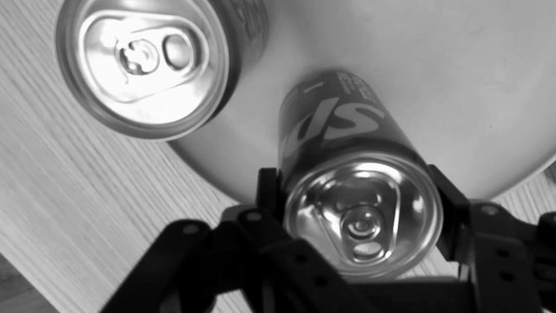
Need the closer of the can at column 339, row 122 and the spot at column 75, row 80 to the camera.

spot at column 75, row 80

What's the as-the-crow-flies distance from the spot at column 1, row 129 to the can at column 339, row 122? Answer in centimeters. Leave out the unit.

21.6

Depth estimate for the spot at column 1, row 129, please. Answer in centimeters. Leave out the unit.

24.6

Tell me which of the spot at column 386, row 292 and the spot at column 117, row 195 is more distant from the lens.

spot at column 117, row 195

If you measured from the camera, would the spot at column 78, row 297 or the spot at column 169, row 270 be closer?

spot at column 169, row 270

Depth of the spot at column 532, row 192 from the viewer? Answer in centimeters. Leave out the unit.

24.7

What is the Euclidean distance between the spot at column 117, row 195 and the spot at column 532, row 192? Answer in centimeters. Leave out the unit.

25.9

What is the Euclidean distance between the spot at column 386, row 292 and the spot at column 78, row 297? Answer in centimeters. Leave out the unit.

27.7

